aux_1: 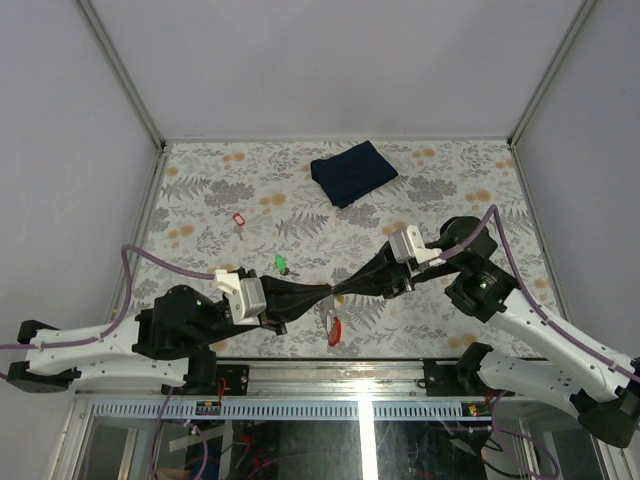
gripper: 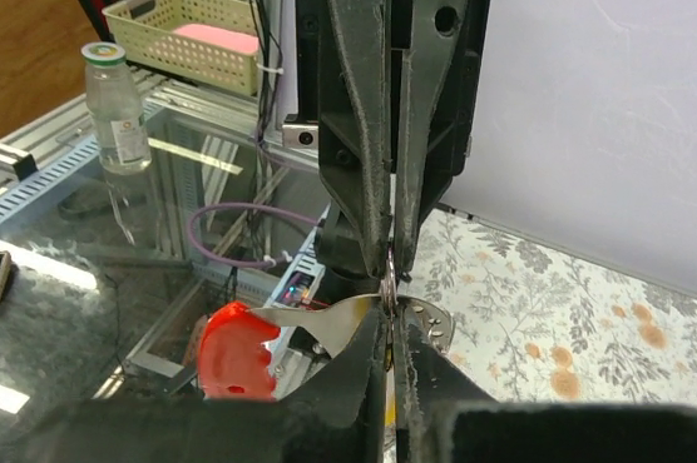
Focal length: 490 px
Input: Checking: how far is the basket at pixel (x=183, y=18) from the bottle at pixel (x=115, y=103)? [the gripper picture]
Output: About 550 mm.
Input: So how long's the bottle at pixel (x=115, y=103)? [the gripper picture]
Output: close to 172 mm
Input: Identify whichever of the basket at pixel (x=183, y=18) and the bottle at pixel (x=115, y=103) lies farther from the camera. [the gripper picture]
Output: The basket is deeper.
